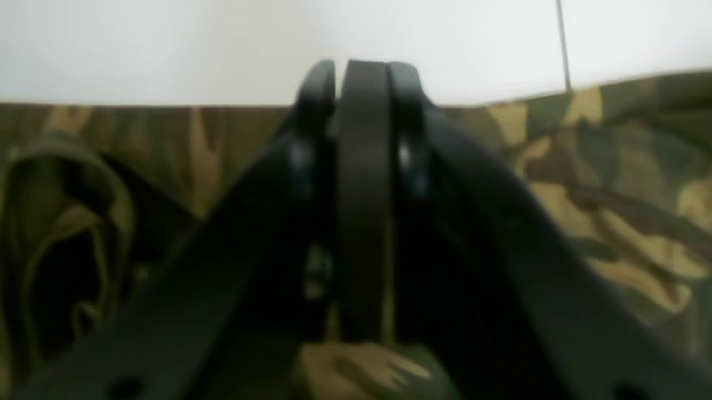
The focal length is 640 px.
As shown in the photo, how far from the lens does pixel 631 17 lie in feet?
0.688

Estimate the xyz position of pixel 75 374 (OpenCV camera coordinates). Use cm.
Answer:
(-2.6, 1.6, 6.2)

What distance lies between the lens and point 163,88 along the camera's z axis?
28.5 cm

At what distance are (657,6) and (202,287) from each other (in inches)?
7.58

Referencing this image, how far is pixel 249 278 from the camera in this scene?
7.4 centimetres

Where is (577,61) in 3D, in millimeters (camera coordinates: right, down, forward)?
(76, -47, 215)

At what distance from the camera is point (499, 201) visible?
0.084 m

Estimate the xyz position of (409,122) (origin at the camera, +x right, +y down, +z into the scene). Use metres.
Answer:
(0.008, -0.012, 0.097)

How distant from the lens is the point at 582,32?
0.707 ft

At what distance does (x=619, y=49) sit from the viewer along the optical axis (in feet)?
0.690

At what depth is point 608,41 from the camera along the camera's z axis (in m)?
0.212

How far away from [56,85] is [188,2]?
8.1cm

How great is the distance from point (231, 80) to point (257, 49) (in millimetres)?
17

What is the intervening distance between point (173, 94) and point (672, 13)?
0.656 ft

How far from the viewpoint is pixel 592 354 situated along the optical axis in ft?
0.204

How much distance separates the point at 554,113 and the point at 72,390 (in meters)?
0.180

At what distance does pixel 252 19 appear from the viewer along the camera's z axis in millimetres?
269
